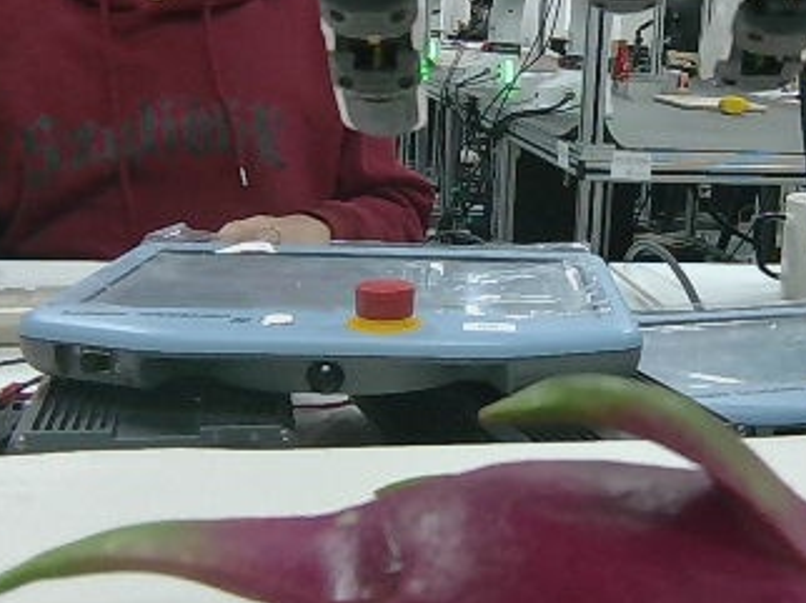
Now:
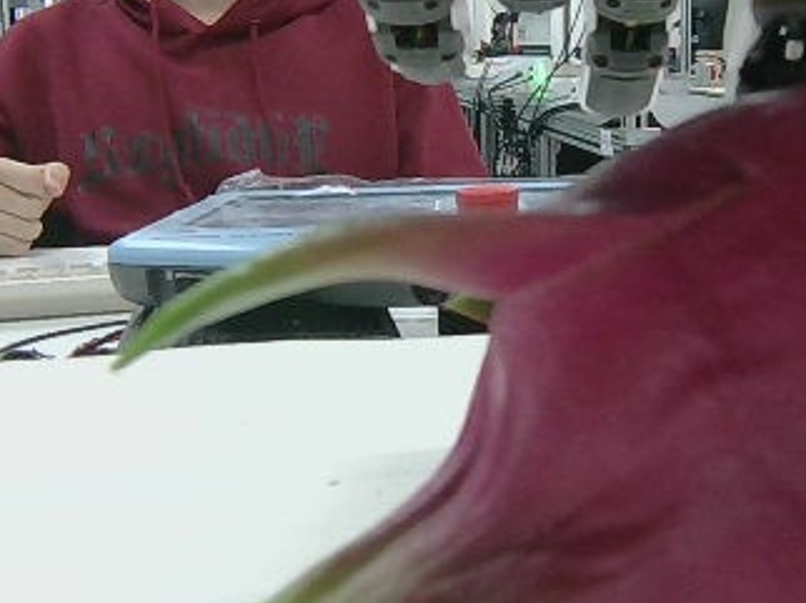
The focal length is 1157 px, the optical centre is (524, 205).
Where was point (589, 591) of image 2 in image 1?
out of view
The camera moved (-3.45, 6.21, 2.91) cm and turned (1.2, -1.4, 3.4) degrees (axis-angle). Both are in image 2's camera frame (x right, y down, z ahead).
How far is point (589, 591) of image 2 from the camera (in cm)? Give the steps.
Match in image 1: out of view, so can't triangulate
Depth ~ 13.1 cm
